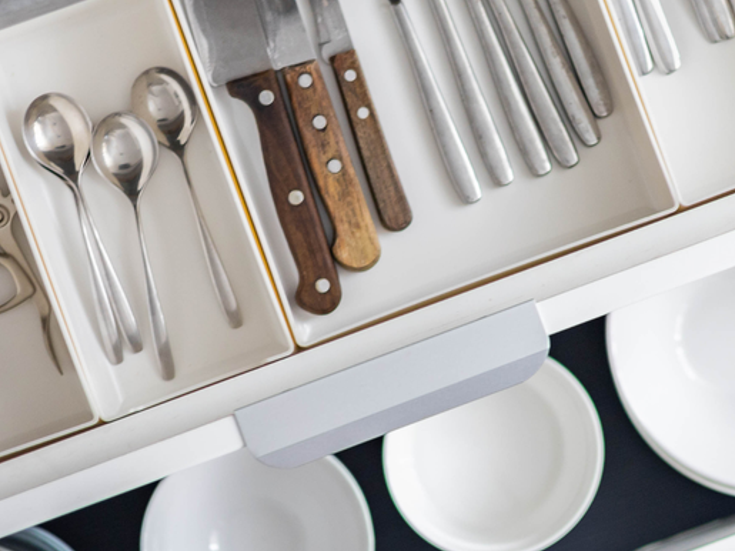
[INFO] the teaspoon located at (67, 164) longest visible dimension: 140mm.
